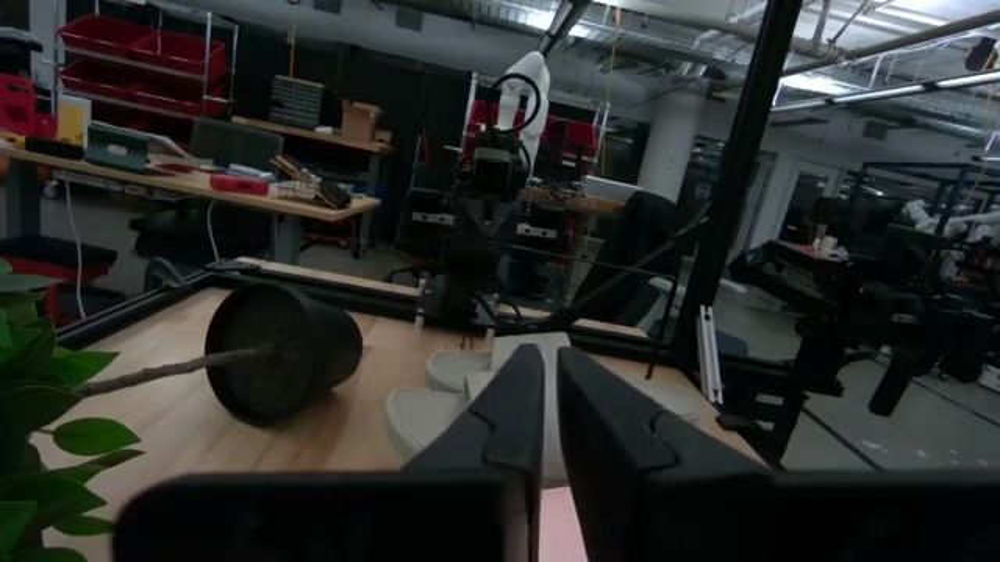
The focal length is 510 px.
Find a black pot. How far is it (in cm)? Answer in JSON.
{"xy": [266, 387], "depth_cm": 45.0}
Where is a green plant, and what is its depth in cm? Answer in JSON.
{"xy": [47, 372], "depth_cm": 20.7}
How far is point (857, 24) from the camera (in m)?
4.072
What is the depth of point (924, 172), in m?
4.541
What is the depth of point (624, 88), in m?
4.679
